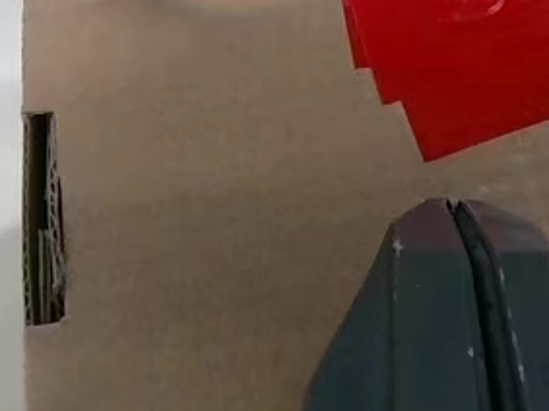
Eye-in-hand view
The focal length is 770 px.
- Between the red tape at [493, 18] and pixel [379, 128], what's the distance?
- 3 cm.
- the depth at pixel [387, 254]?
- 8 cm.
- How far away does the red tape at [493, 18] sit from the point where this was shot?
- 12 cm.
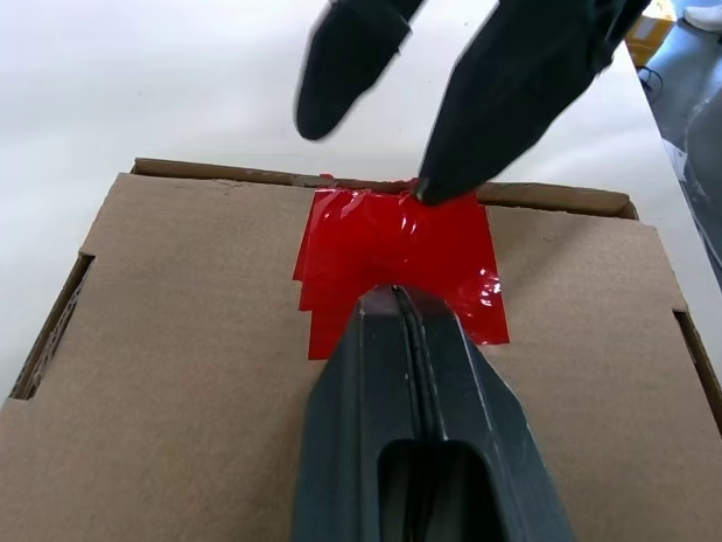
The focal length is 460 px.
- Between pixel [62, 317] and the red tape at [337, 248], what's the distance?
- 6 cm.
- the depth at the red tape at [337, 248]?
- 11 cm.
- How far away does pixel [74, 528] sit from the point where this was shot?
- 7 cm.
